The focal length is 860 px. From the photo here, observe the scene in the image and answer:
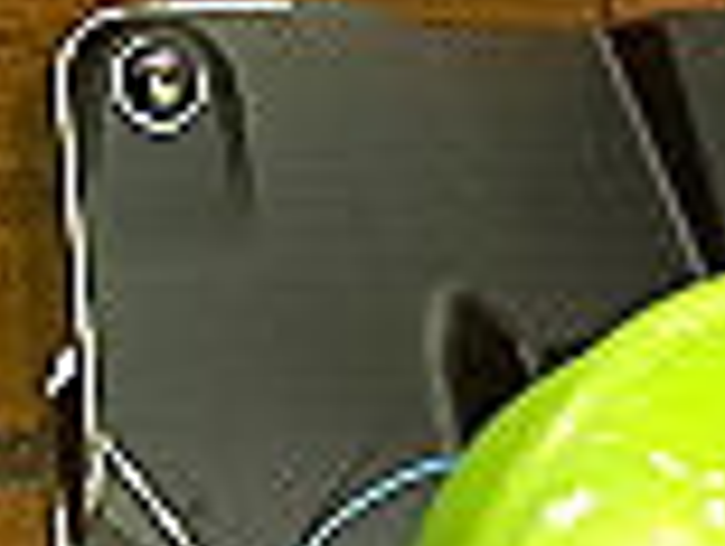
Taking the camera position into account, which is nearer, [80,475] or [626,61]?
[80,475]

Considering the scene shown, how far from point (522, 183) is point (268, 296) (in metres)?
0.195

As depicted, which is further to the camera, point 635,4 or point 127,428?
point 635,4

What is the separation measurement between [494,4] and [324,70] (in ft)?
1.547

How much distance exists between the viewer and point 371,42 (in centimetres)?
54.3

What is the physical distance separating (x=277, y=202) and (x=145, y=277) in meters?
0.090

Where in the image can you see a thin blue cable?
[334,522]

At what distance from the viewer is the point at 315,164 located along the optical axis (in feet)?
1.650

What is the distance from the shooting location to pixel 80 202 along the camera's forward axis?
440 millimetres

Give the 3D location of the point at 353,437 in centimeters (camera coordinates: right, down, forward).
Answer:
(-0.6, 8.6, 44.7)

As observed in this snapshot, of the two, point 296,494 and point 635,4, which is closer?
point 296,494

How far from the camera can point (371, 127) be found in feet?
1.727

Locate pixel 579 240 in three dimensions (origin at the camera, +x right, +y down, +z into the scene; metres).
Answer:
(0.135, -0.021, 0.571)

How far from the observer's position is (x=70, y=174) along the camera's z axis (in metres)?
0.443

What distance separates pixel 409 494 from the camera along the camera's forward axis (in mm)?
445

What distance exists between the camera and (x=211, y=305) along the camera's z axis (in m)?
0.451

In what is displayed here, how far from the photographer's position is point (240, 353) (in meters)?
0.445

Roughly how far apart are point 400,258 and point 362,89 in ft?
0.361
